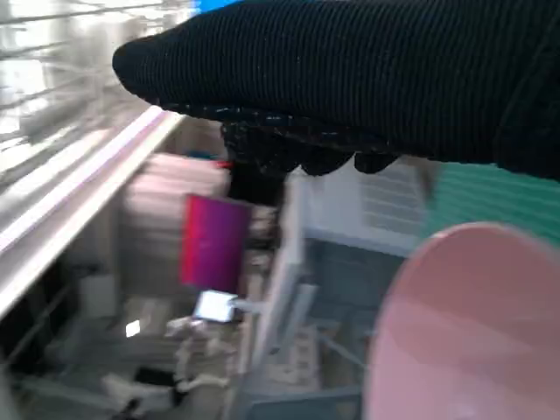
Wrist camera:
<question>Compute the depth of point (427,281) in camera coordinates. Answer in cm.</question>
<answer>Approx. 20.8 cm</answer>
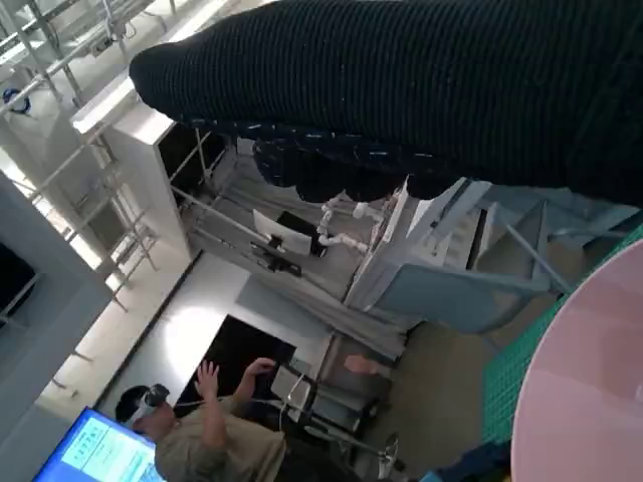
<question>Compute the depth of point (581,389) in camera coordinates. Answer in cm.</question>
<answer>Approx. 26.8 cm</answer>
